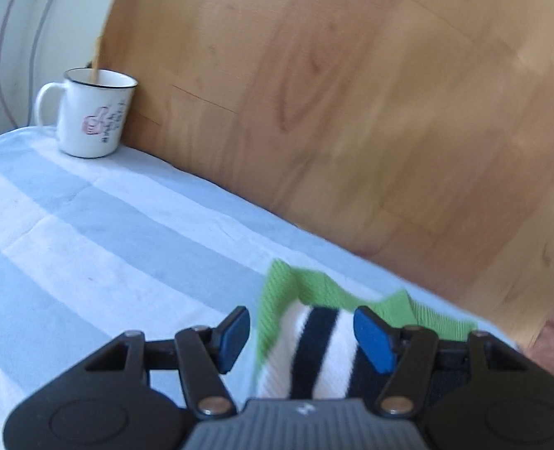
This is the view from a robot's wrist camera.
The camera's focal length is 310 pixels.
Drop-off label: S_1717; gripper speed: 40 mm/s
Q1. Could you estimate how far the white enamel mug at pixel (91,116) is from the camera in metres?
A1. ~0.261m.

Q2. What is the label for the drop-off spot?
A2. The drop-off label is S_1717.

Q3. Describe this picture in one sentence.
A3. A black gripper with blue fingertips is in front of a striped knit item with green edging, on a blue and white striped cloth, with a white mug farther back beside a wooden panel.

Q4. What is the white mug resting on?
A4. A blue and white striped cloth

Q5. Which is closer: the striped bed sheet at pixel (91,247), the wooden headboard at pixel (360,102)?
A5. The striped bed sheet.

Q6. The wooden headboard at pixel (360,102) from the striped bed sheet at pixel (91,247), distance in metres?
A6. ~0.263m.

